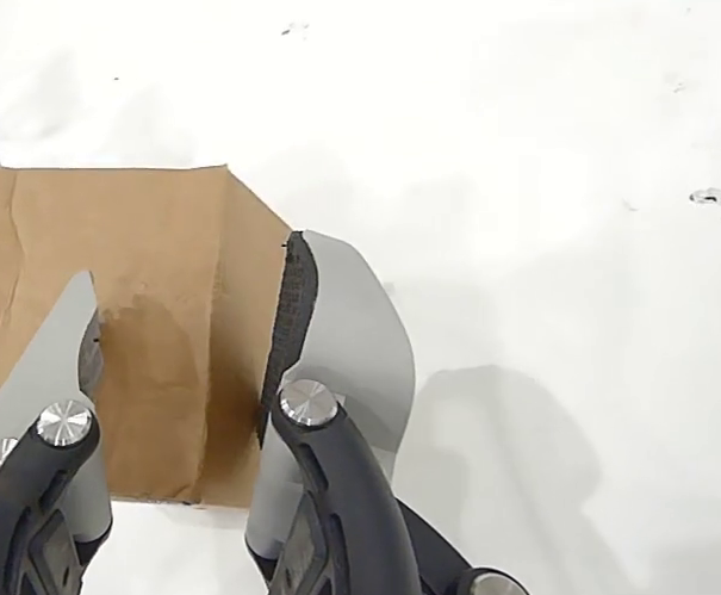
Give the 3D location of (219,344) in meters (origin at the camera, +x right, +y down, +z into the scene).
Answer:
(-0.031, 0.011, 0.120)

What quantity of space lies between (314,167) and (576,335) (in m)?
0.113

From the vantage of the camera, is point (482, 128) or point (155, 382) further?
point (482, 128)

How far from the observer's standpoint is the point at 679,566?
0.505ft

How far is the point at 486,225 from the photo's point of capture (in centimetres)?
19.8

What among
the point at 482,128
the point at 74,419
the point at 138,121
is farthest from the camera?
the point at 138,121

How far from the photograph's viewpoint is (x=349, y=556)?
7.0 cm

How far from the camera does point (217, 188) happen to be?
0.427ft

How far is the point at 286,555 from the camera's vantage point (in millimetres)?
84

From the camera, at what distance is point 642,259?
17.9cm

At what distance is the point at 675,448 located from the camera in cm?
16.2

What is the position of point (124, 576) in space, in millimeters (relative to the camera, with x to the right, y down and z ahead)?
(-88, 106, 201)

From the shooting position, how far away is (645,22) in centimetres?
20.1

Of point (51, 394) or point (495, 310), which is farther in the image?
point (495, 310)

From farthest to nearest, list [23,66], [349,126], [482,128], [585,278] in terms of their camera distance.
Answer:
[23,66] > [349,126] > [482,128] > [585,278]

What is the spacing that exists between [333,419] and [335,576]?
22 millimetres

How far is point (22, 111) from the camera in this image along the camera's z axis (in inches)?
13.29

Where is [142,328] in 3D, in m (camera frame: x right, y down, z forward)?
(-0.048, 0.008, 0.117)

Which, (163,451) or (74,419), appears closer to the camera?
(74,419)

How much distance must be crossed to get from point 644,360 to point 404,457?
2.74 inches

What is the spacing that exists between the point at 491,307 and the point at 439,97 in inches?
3.26

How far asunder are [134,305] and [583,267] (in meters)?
0.129

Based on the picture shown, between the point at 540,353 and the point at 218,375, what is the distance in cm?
10.0
